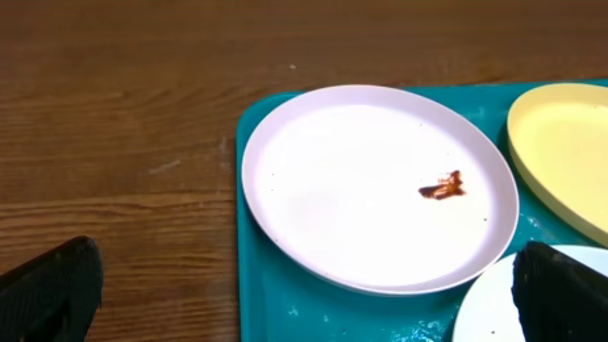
> Please work out how wide the smeared white plate located at (x=357, y=142) is. Measure in inches. No need to be exact.
7
> Calculate the distance from the tray located at (x=299, y=311) to the smeared white plate located at (x=357, y=142). Measure in inches. No need to be exact.
6
